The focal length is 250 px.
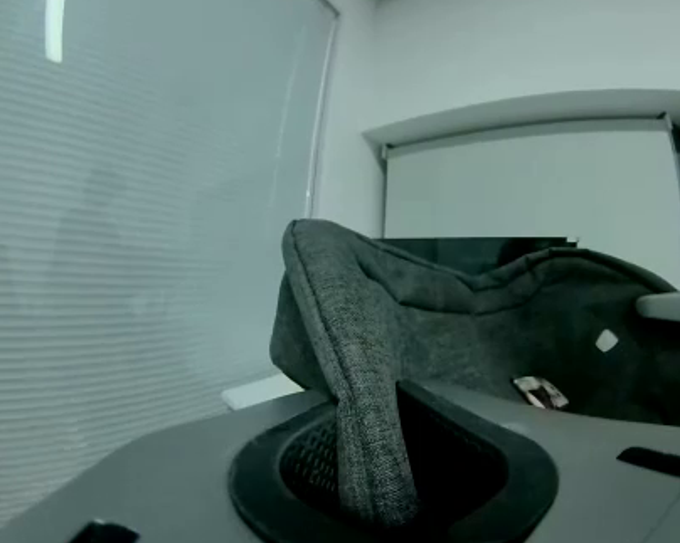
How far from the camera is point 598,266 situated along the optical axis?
0.203 meters

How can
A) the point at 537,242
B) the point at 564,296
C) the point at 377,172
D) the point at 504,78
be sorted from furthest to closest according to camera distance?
the point at 377,172, the point at 504,78, the point at 537,242, the point at 564,296

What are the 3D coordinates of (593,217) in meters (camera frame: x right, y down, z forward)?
(0.862, -0.178, 0.606)

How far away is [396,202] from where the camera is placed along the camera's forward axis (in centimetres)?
109.3

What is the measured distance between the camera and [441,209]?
3.152 ft

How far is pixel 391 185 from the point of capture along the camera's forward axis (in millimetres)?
1107

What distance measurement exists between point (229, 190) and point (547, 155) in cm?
108.5

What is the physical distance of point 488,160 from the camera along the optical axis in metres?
0.832

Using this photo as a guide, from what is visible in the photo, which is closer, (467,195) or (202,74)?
(202,74)

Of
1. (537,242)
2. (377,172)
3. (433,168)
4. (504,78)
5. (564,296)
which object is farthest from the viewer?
(377,172)

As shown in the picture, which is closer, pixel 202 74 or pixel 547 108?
pixel 202 74

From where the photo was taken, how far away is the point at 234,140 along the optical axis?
655 mm

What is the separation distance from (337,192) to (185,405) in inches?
33.94

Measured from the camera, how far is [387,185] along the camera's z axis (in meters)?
1.121

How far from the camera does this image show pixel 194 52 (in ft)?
1.650

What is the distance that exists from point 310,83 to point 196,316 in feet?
2.879

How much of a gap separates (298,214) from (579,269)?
793 mm

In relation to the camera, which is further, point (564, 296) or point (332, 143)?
point (332, 143)

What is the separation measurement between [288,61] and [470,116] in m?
0.706

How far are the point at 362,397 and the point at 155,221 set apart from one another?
2.111 ft

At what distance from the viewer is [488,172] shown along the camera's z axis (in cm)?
83.5

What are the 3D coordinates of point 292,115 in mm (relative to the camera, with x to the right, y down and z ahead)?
(-177, -532, 785)

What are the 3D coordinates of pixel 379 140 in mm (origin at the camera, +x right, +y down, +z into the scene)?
(172, -611, 1079)
